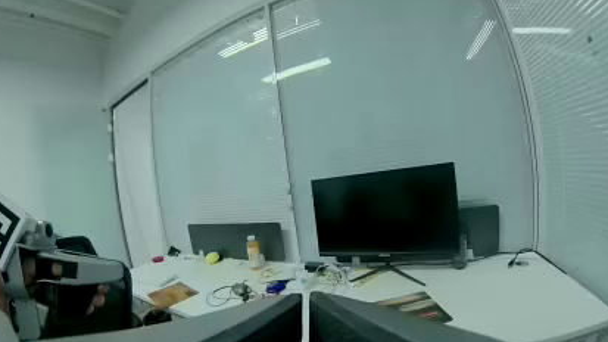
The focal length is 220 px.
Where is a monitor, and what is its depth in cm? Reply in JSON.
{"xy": [404, 211], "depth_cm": 85.7}
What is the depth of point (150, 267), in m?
1.317
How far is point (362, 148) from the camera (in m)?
1.067
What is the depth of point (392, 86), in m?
0.985
